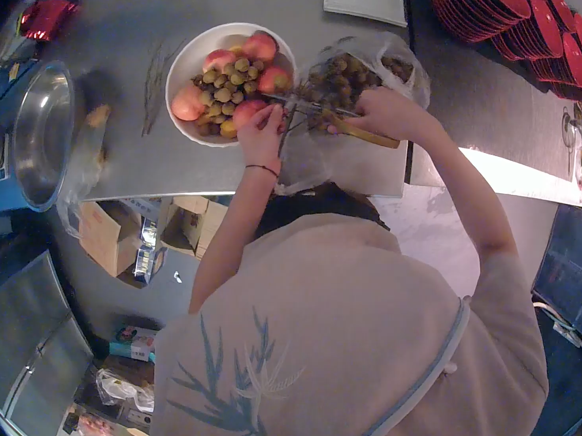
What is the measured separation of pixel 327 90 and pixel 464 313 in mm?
397

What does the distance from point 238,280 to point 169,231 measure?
1.06 meters

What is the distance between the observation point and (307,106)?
384mm

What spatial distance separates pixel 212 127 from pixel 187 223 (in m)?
0.94

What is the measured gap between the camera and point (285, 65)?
37.1 centimetres

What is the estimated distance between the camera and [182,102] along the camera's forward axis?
1.221 ft

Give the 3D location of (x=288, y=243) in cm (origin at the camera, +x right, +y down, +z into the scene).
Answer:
(-0.2, 2.7, 25.6)

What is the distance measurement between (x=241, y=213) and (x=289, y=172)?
0.428ft

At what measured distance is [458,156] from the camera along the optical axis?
0.25m

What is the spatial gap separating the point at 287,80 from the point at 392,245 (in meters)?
0.32

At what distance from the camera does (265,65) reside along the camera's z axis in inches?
14.42

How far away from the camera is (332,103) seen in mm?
391

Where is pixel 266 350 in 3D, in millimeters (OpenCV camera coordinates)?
(-22, 104, 170)

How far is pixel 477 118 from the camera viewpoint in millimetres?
454

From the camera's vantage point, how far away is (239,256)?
0.34 meters

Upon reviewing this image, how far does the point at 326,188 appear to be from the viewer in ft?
1.56

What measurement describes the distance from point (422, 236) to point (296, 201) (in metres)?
1.24

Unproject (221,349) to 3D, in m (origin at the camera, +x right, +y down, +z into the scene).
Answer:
(-0.059, 0.107, 0.173)
